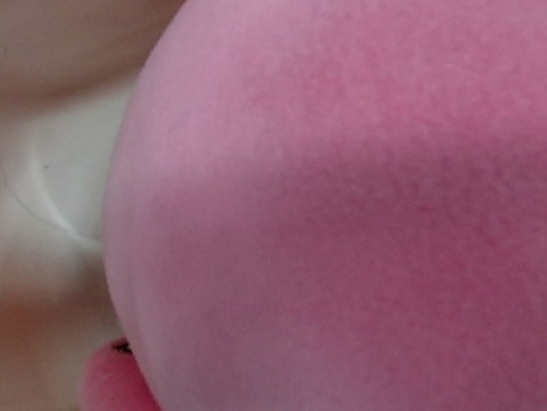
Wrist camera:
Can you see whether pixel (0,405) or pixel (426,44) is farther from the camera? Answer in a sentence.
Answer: Pixel (0,405) is more distant.
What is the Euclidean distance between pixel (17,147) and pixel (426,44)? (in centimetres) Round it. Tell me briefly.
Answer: Close to 13 centimeters.
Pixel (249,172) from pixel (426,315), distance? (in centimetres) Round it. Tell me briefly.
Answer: Just about 3 centimeters.
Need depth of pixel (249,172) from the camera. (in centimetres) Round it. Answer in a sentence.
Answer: It's 10 centimeters away.
